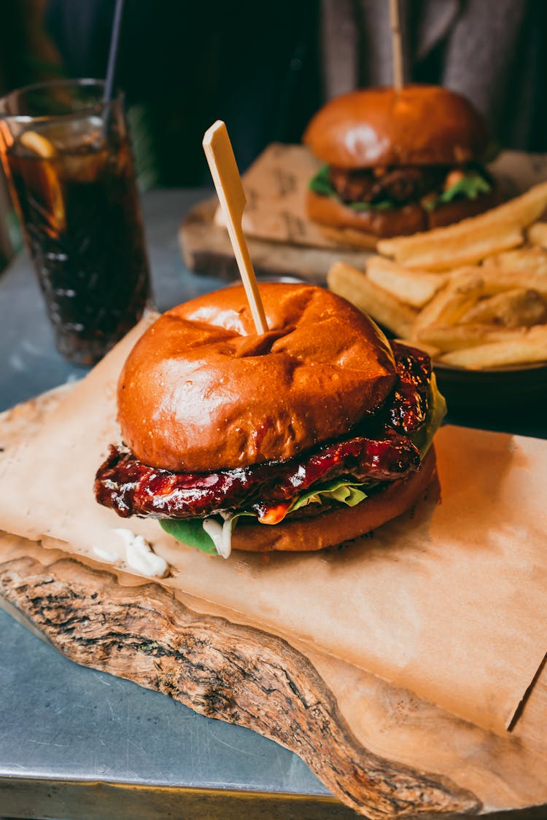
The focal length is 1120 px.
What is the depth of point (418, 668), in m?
0.36
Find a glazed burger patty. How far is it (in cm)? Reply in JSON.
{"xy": [277, 476], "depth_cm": 37.9}
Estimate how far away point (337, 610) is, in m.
0.38
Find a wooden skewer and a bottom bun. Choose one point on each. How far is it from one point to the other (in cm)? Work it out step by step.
Wooden skewer: at (234, 211), depth ≈ 37.9 cm
Bottom bun: at (337, 517), depth ≈ 39.3 cm
Gap across the image ≈ 11.1 cm
Depth gap = 39.3 - 37.9 = 1.4 cm
Total distance = √(gap across the image² + depth gap²) = √(11.1² + 1.4²) = 11.2 cm
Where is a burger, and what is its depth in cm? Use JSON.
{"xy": [271, 423], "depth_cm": 37.5}
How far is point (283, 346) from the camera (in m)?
0.39
